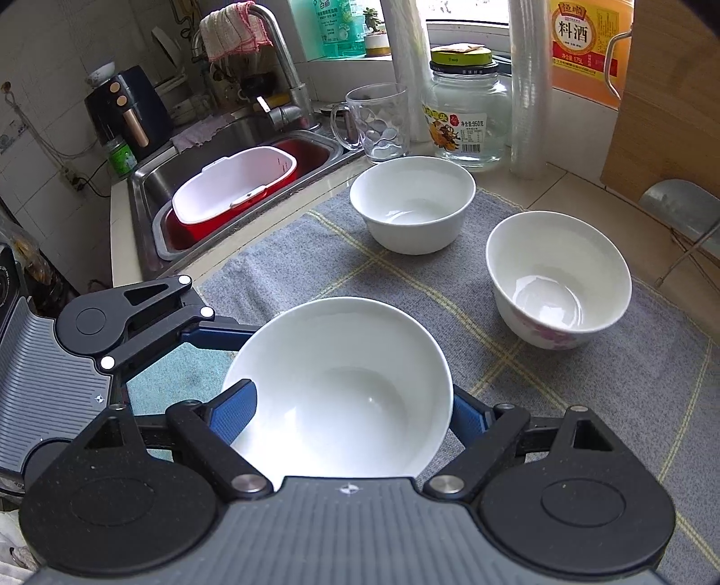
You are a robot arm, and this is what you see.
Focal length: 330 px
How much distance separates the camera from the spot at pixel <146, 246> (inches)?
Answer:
17.3
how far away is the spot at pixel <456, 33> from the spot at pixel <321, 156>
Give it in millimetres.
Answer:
347
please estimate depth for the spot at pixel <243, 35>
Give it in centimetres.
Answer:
43.3
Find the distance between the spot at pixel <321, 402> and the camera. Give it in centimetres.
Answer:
15.7
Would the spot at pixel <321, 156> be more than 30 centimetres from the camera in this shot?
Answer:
yes
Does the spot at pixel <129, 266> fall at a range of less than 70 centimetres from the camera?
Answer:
yes
